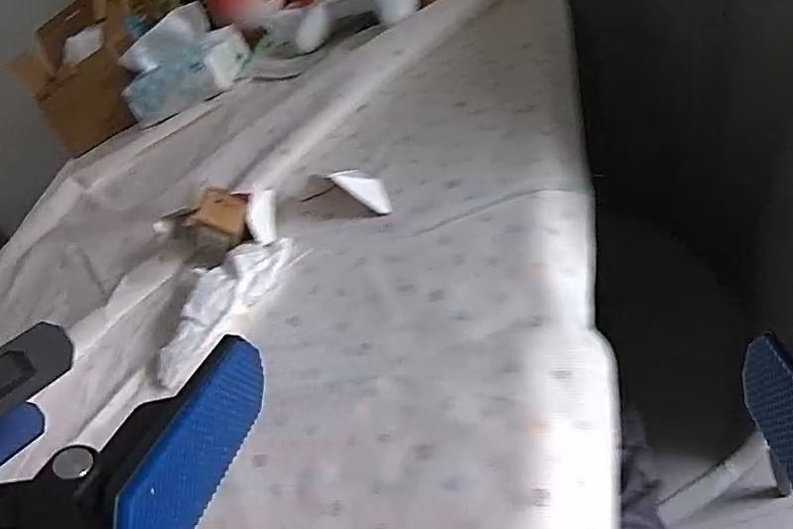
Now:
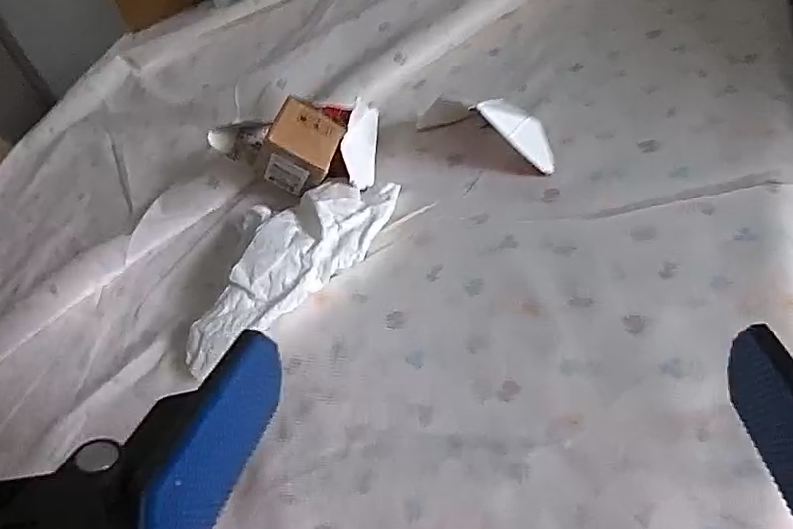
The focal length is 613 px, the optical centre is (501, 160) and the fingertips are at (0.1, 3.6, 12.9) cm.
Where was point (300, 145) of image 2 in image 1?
[220, 218]
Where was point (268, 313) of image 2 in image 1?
[211, 332]
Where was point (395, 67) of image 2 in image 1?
[283, 159]
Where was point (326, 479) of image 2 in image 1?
[258, 427]
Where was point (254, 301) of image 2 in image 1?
[201, 326]
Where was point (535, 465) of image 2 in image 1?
[380, 388]
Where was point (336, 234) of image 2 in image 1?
[251, 275]
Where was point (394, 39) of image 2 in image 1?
[279, 139]
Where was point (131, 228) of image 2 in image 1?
[105, 302]
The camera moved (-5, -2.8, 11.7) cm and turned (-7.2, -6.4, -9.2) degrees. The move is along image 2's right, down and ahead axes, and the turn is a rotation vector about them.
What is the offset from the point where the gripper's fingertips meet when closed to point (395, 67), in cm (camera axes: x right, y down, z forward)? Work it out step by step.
Match in image 1: (283, 159)
Lens distortion: too large to triangulate
Depth by eye ≈ 33.6 cm
Right of the camera = (x - centre x) · depth / focal length = (395 - 501) · 33.6 / 613 = -5.8 cm
Down from the camera = (y - centre y) · depth / focal length = (67 - 160) · 33.6 / 613 = -5.1 cm
From the fingertips = (right, down, depth) - fingertips = (-5.8, -5.1, 33.6) - (0.1, 3.6, 12.9) = (-5.9, -8.7, 20.7) cm
Between the fingers? no
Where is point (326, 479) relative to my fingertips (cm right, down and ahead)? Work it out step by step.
Match in image 1: (258, 427)
Lens distortion: significant, but it mostly cancels in the depth
Corrected for the turn = (258, 427) rotated by (7.2, 6.4, 9.2) degrees = (312, 299)
Parallax in y = 299 - 479 = -180 px
Pixels from centre = 299 - 160 = 139 px
Depth = (focal length · move down - pixels from centre · move ahead) / parallax = (613 · (-2.8) - 139 · 11.7) / (-180) = (-1716.4 - 1626.3) / (-180) = -3342.7 / (-180) = 18.6 cm
Right of the camera ≈ -6.1 cm
Down from the camera ≈ 11.1 cm
From the fingertips = (right, down, depth) - fingertips = (-6.1, 11.1, 18.6) - (0.1, 3.6, 12.9) = (-6.2, 7.5, 5.7) cm
Between the fingers? no
